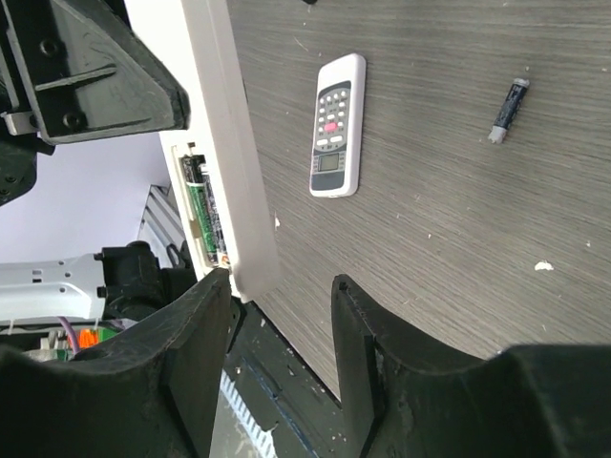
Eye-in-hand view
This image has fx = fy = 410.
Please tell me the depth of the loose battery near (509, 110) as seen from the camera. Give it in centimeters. about 27.7 cm
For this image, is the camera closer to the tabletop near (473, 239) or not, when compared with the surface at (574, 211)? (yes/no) no
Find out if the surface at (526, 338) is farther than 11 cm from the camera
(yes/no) yes
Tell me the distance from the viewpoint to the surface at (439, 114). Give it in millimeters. about 327 mm
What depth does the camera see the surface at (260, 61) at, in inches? about 21.0 in
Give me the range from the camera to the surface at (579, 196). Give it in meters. about 0.249 m
